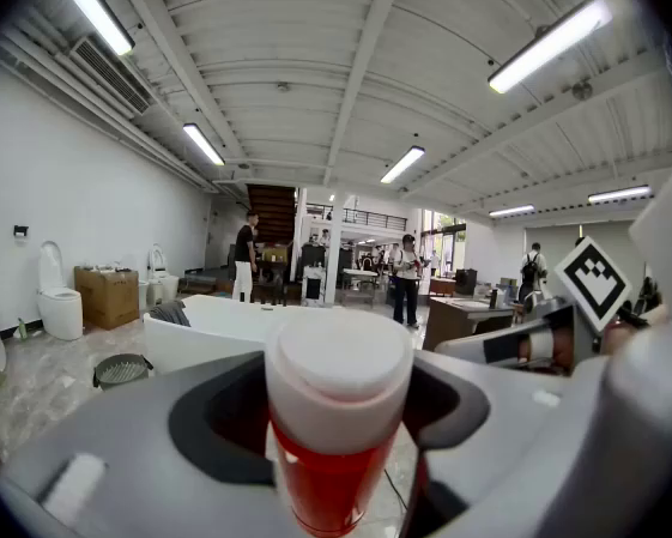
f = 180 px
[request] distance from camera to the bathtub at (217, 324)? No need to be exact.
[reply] Approx. 1.4 m
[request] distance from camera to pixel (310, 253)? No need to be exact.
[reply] Approx. 4.2 m
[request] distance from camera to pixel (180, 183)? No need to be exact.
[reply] Approx. 3.0 m
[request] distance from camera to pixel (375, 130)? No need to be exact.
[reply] Approx. 2.1 m
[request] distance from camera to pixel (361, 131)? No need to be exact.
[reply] Approx. 2.2 m
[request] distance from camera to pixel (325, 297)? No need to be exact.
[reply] Approx. 4.1 m
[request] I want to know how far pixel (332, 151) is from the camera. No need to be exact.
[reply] Approx. 2.5 m
